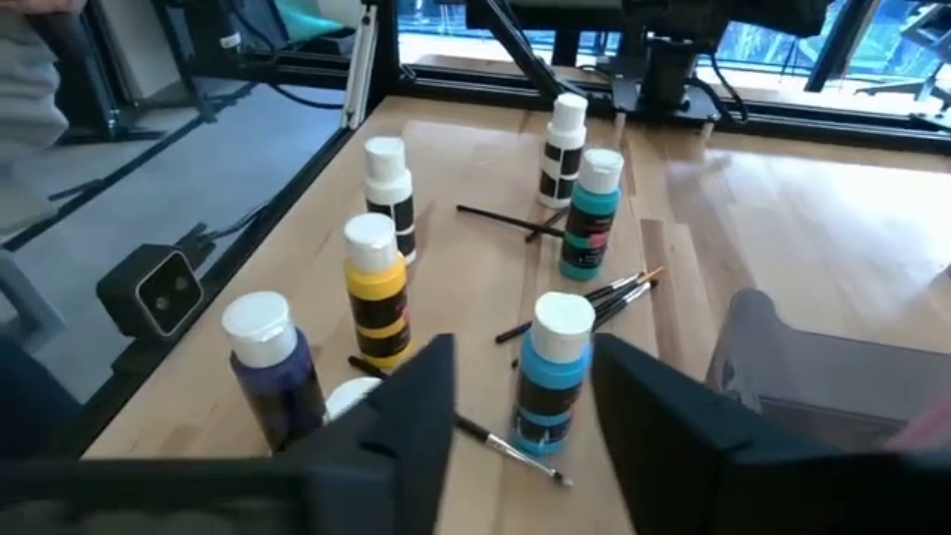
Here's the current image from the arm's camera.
Input: Is it accurate to tell a viewer of this photo that the white cap near (256, 320) sits on the right side of the teal bottle near (596, 195)?
Output: no
Input: Is this statement true or false: the white cap near (256, 320) is not to the right of the teal bottle near (596, 195)?
Output: true
Input: Assuming identical actual sizes, which would cover more pixels: the white cap near (256, 320) or the teal bottle near (596, 195)?
Output: the white cap
Input: If the teal bottle near (596, 195) were perfectly sharp in this shot, would any blur on the white cap near (256, 320) come from it being behind the focus or in front of the focus?
Output: in front of the focus
